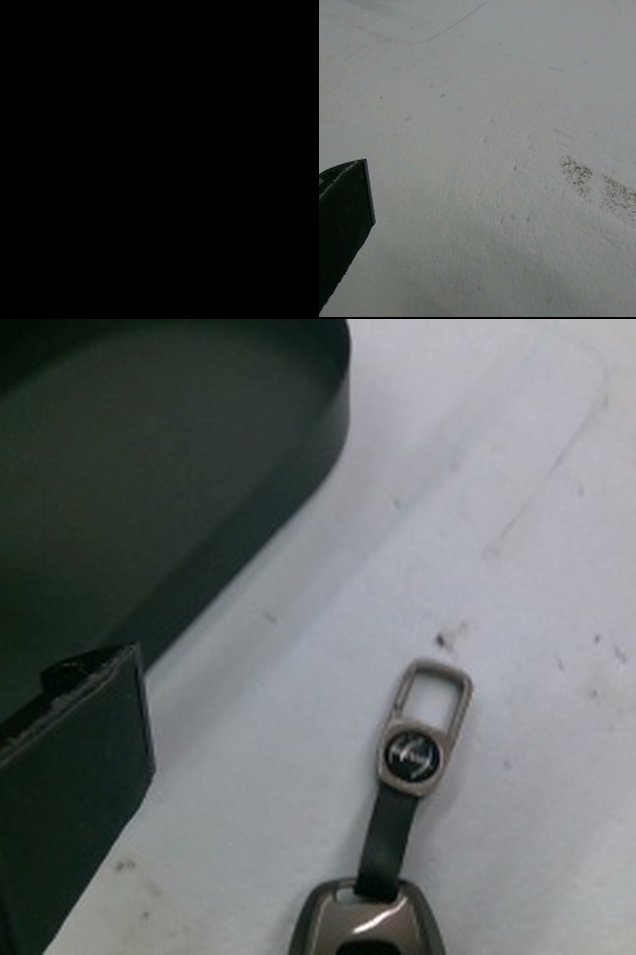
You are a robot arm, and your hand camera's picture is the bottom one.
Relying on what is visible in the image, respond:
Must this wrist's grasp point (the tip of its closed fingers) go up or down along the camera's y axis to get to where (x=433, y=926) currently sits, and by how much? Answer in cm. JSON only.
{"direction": "down", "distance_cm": 6.4}

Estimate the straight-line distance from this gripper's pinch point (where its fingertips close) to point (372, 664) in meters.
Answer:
0.072

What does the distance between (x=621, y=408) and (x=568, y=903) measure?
0.644 ft

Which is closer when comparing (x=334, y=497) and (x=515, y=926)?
(x=515, y=926)

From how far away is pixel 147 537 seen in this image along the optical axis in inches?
8.21

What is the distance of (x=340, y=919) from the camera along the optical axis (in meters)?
0.137

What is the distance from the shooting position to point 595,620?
0.616 ft

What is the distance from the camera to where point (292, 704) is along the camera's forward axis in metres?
0.180

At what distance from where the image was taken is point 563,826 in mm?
159

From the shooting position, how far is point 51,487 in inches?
8.67

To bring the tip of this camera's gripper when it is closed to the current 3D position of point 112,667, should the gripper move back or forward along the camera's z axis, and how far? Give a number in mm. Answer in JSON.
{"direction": "back", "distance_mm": 21}

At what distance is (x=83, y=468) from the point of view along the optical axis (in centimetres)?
22.4

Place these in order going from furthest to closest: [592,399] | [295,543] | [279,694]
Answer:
[592,399] > [295,543] > [279,694]

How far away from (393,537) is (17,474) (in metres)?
0.143

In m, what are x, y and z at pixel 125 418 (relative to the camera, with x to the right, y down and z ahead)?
(-0.076, -0.087, 0.235)

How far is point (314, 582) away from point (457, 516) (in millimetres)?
59

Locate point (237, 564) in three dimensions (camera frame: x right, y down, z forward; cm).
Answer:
(-2.7, -2.5, 19.6)

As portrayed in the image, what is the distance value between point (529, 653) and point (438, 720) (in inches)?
1.52

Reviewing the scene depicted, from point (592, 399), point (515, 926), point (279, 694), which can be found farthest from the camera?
point (592, 399)

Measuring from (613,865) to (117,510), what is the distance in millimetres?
199

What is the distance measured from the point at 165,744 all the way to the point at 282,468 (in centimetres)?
9.3

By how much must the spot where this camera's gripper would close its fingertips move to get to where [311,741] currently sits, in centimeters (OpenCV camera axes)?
(-2.1, 2.4, 6.2)

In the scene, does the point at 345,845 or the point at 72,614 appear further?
the point at 72,614

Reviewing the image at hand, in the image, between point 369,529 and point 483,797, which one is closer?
point 483,797

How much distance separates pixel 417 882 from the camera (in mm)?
155

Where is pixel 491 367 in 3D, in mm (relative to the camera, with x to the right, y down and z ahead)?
(76, -117, 244)

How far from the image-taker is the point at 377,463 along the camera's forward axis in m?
0.222
